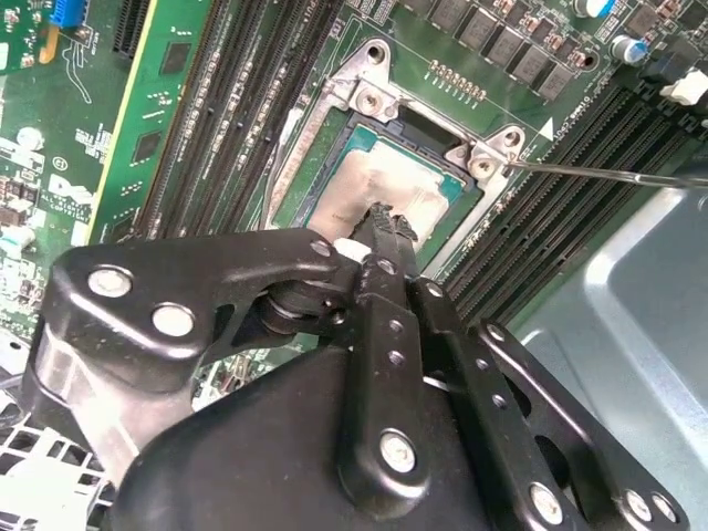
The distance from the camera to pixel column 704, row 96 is thirteen centimetres.
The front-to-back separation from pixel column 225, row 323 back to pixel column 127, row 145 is three centimetres.
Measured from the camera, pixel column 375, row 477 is six centimetres away.
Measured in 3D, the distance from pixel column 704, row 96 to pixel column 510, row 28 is six centimetres.
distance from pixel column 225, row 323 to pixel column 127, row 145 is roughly seven centimetres
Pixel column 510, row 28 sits thirteen centimetres from the camera.
